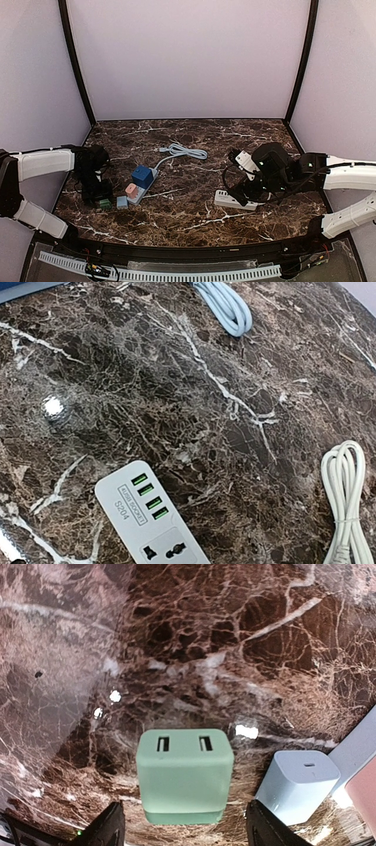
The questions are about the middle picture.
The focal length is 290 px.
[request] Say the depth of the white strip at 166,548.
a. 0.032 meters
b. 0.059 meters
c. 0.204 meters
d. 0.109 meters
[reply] c
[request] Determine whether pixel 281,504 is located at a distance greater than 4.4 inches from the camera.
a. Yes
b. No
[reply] a
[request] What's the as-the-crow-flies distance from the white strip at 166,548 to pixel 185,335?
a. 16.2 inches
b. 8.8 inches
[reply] b
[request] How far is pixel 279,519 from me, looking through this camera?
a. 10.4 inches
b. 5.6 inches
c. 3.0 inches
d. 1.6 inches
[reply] a
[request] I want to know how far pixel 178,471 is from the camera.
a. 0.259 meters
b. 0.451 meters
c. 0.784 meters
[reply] a
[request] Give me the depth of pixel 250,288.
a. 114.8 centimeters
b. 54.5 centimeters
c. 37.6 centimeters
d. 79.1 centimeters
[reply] c
